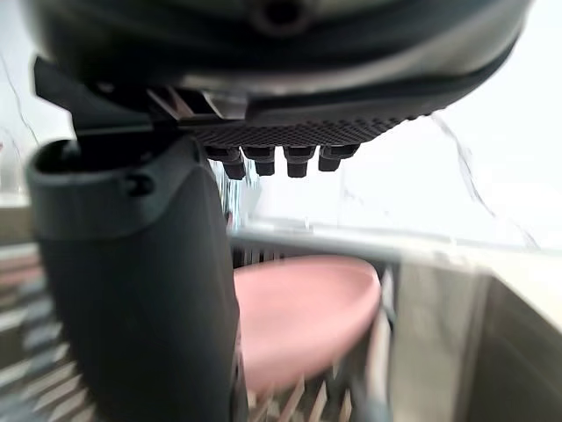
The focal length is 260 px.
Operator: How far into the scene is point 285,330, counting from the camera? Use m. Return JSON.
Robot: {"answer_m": 0.131}
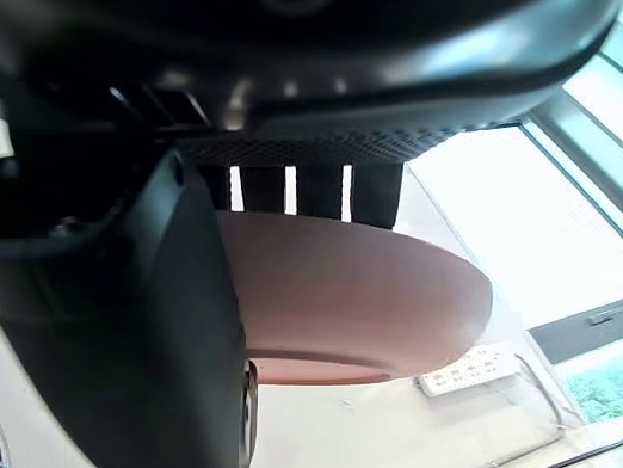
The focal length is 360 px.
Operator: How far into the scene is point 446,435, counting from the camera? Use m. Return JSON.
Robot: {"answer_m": 0.630}
